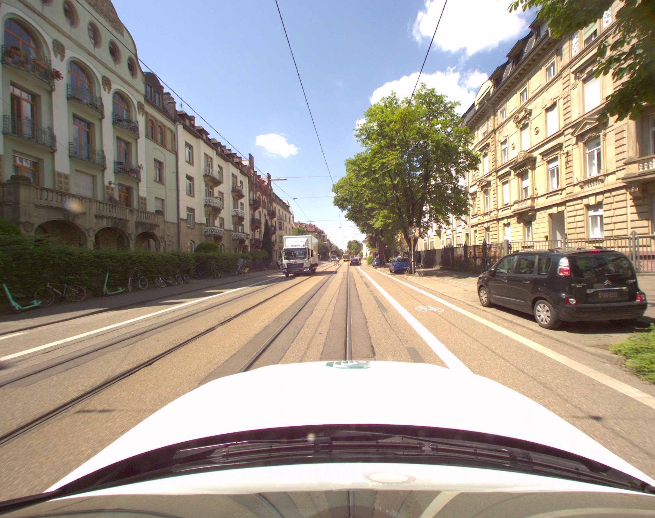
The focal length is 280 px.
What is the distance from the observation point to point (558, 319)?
18.5ft

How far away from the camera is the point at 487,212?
1090 inches

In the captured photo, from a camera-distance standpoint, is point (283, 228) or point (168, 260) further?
point (283, 228)

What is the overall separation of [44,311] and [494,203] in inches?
1242

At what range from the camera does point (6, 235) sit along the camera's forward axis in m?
10.5

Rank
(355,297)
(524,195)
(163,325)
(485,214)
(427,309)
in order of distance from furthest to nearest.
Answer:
(485,214) → (524,195) → (355,297) → (427,309) → (163,325)

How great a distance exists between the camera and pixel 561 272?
5.17 m

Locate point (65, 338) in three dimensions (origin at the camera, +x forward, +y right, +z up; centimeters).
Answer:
(638, -565, -171)

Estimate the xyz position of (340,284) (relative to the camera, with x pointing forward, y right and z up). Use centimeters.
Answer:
(1525, 79, -138)

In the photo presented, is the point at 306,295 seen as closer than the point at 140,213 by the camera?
Yes

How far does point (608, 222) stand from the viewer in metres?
14.4

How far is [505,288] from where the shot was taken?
678 cm

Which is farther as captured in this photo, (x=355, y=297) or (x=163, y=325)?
(x=355, y=297)

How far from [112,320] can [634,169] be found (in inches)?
873

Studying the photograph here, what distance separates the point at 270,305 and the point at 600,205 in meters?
19.5

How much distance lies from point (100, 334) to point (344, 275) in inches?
672

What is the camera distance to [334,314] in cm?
718

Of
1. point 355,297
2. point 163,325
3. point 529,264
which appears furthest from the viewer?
point 355,297

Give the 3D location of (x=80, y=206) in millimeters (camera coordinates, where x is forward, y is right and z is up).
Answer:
(16564, -13986, 2950)

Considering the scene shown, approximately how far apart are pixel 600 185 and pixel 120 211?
29.8 meters

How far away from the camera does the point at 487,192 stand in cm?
2830

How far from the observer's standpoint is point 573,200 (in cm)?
1669

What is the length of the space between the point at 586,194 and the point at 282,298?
62.1 feet
